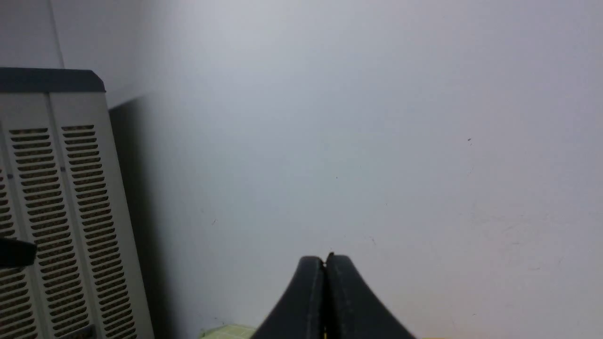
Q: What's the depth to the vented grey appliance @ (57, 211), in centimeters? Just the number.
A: 94.5
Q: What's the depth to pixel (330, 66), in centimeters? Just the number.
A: 70.6
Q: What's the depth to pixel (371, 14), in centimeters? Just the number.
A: 64.4
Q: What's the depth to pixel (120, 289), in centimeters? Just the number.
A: 106.0
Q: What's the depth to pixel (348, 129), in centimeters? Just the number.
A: 71.5
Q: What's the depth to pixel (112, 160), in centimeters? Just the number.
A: 106.2
